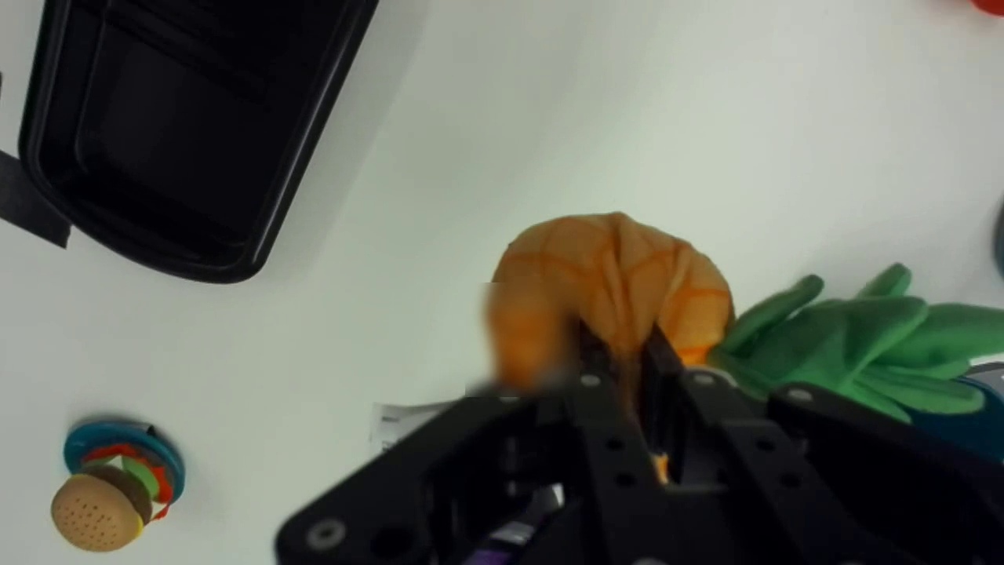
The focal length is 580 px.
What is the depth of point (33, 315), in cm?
42.6
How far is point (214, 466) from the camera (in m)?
0.49
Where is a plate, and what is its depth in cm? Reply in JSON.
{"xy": [180, 149], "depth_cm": 36.4}
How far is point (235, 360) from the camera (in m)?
0.44
